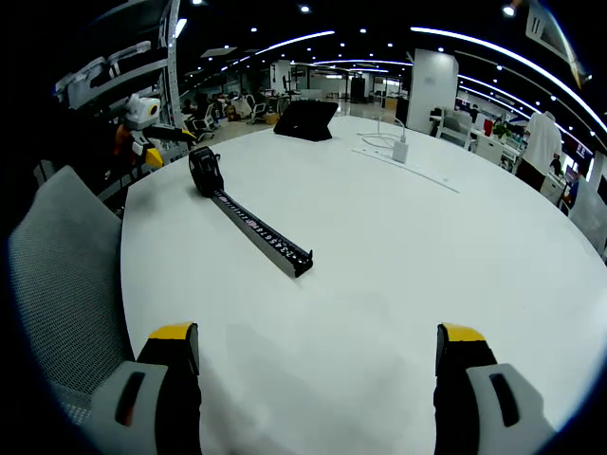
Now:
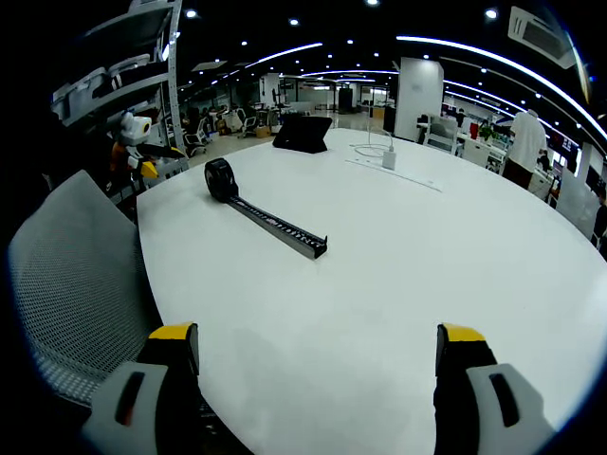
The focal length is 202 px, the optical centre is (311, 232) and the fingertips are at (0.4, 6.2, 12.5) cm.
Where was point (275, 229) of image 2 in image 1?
[254, 234]
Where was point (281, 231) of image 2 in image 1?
[259, 237]
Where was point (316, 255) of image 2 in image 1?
[297, 271]
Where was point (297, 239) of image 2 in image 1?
[276, 250]
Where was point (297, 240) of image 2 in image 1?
[276, 251]
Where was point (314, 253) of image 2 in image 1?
[295, 269]
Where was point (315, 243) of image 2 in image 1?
[297, 257]
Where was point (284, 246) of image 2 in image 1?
[261, 255]
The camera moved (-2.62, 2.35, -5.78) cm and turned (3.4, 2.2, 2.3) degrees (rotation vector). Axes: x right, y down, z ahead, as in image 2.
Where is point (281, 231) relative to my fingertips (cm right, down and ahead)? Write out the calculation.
In image 1: (259, 237)
Lens distortion: small
With the camera's turn undone = (259, 237) rotated by (-3.4, -2.2, -2.3) degrees = (251, 251)
Shift in x = 251 - 281 = -30 px
Pixels from centre = 251 - 311 = -60 px
Depth = (focal length × move right - pixels from centre × move ahead) / shift = (202 × (-2.62) - (-60) × (-5.78)) / (-30) = (-529.24 - 346.8) / (-30) = -876.04 / (-30) = 29.2 cm
Right of the camera = (x - centre x) × depth / focal length = (281 - 311) × 29.2 / 202 = -4.3 cm
Down from the camera = (y - centre y) × depth / focal length = (231 - 232) × 29.2 / 202 = -0.1 cm
From the fingertips = (right, down, depth) - fingertips = (-4.3, -0.1, 29.2) - (0.4, 6.2, 12.5) = (-4.7, -6.3, 16.7) cm
Between the fingers? no
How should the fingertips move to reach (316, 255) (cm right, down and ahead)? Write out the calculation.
In image 1: (297, 271)
Lens distortion: small
With the camera's turn undone = (297, 271) rotated by (-3.4, -2.2, -2.3) degrees = (291, 284)
Shift in y = 284 - 255 = 29 px
Pixels from centre = 284 - 232 = 52 px
Depth = (focal length × move down - pixels from centre × move ahead) / shift = (202 × 2.35 - 52 × (-5.78)) / 29 = (474.7 - (-300.56)) / 29 = 775.26 / 29 = 26.7 cm
Right of the camera = (x - centre x) × depth / focal length = (316 - 311) × 26.7 / 202 = 0.7 cm
Down from the camera = (y - centre y) × depth / focal length = (255 - 232) × 26.7 / 202 = 3.0 cm
From the fingertips = (right, down, depth) - fingertips = (0.7, 3.0, 26.7) - (0.4, 6.2, 12.5) = (0.3, -3.2, 14.2) cm
Between the fingers? no
